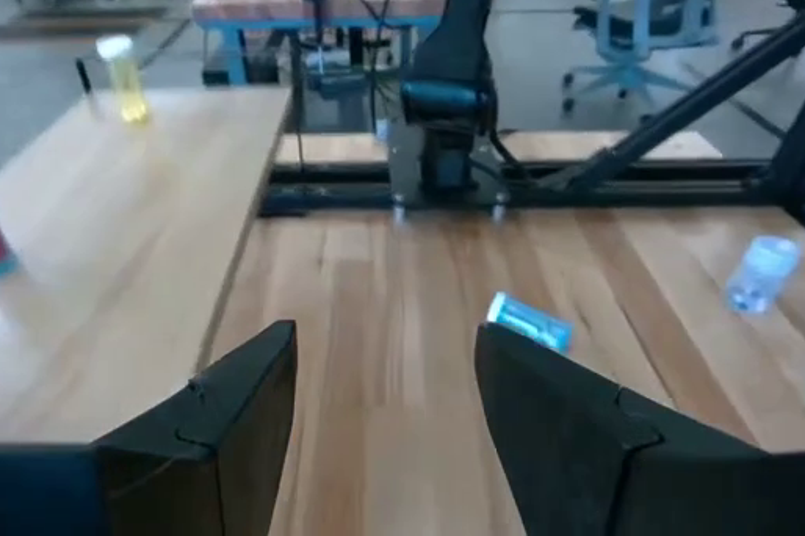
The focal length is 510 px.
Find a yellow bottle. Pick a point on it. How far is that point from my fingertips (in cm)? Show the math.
Where the fingertips would meet: pixel (396, 347), depth ≈ 11.0 cm
Yellow bottle: pixel (115, 47), depth ≈ 39.1 cm
Forward = object depth - fingertip depth = 39.1 - 11.0 = 28.1 cm
Right of the fingertips ≈ -19.2 cm
Down from the fingertips ≈ -18.2 cm
Total distance = √(forward² + right² + down²) = √(28.1² + (-19.2)² + (-18.2)²) = 38.6 cm
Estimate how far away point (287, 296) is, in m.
0.46
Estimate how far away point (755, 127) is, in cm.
254.0
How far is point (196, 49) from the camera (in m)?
3.62
